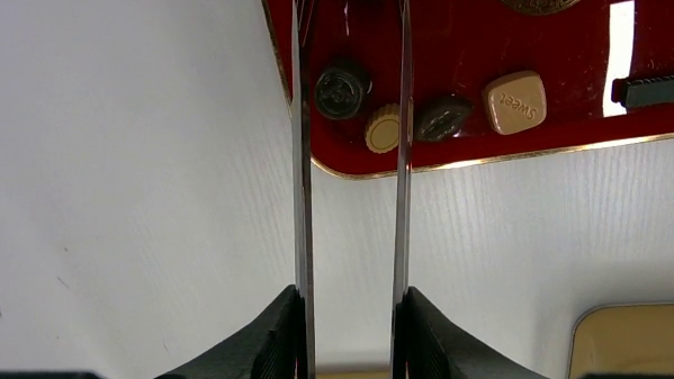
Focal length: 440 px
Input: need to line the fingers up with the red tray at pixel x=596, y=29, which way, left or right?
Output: right
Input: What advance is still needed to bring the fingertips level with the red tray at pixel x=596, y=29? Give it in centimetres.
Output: 11.3
